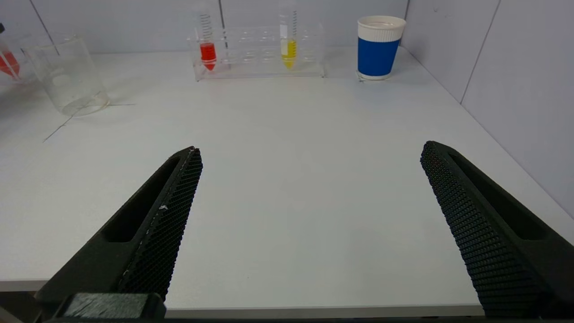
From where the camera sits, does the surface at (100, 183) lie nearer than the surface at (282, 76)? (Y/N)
Y
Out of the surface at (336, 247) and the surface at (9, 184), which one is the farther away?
the surface at (9, 184)
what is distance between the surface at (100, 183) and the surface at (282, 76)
34.7 centimeters
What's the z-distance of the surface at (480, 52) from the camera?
38.7 centimeters
